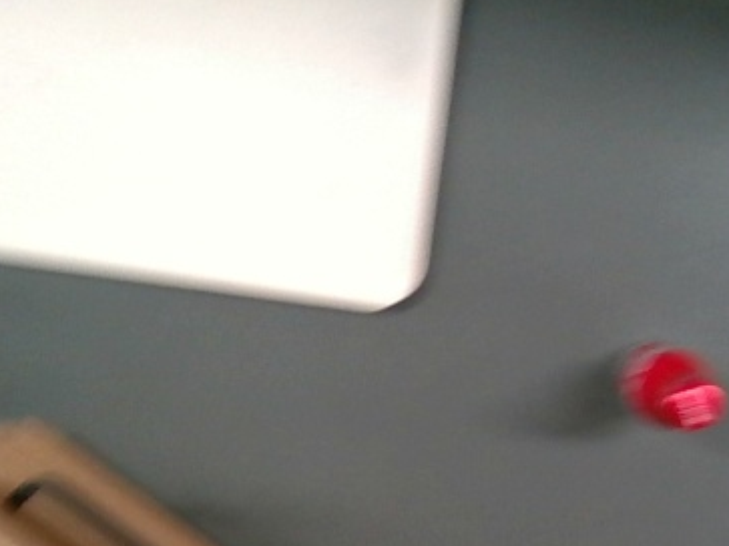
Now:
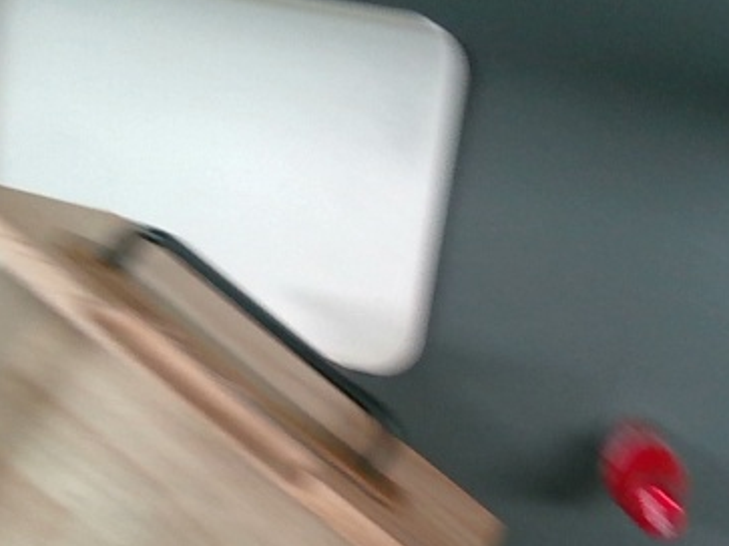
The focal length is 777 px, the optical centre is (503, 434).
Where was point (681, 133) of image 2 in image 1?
[684, 44]
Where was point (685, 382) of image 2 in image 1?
[700, 300]
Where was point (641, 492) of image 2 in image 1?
[680, 386]
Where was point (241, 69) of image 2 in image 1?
out of view
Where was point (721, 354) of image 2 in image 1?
out of view
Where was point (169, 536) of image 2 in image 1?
moved
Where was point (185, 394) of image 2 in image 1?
moved
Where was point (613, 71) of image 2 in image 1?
out of view
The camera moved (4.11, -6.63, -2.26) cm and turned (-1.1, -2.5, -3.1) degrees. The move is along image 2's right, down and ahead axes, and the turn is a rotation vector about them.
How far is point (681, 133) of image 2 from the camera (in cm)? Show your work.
In image 1: (684, 44)
Lens distortion: small
Corrected for the turn = (684, 44) rotated by (1.1, 2.5, 3.1) degrees = (744, 32)
Disparity in y = 32 - 133 = -101 px
Pixels from centre = 32 - 434 = -402 px
Depth = (focal length * move down - pixels from centre * move ahead) / disparity = (777 * (-6.63) - (-402) * (-2.26)) / (-101) = (-5151.51 - 908.52) / (-101) = -6060.03 / (-101) = 60.0 cm
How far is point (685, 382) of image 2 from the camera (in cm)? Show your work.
In image 1: (700, 300)
Lens distortion: small
Corrected for the turn = (700, 300) rotated by (1.1, 2.5, 3.1) degrees = (745, 295)
Disparity in y = 295 - 382 = -87 px
Pixels from centre = 295 - 434 = -139 px
Depth = (focal length * move down - pixels from centre * move ahead) / disparity = (777 * (-6.63) - (-139) * (-2.26)) / (-87) = (-5151.51 - 314.14) / (-87) = -5465.65 / (-87) = 62.8 cm
